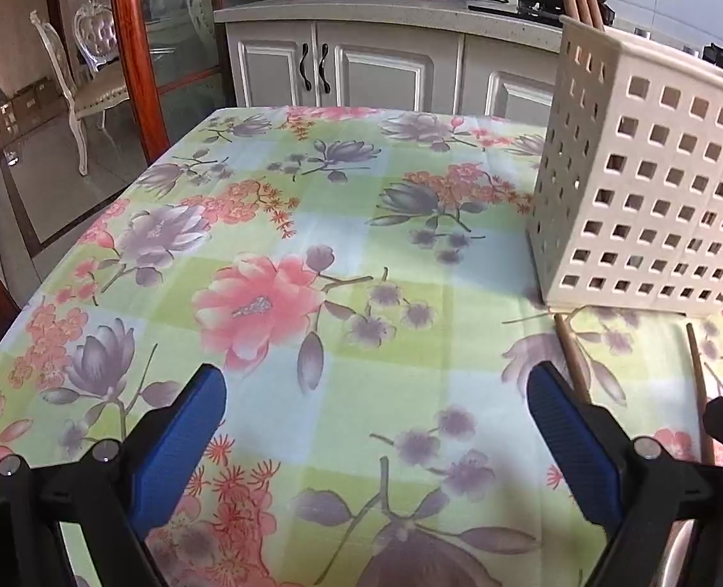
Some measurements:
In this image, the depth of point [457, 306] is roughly 21.1 centimetres.
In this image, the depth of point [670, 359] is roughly 17.3 centimetres.
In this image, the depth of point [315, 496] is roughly 14.4 centimetres.
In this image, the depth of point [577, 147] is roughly 15.5 centimetres.
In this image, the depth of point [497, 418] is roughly 16.4 centimetres.
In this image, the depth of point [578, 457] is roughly 8.0 centimetres.
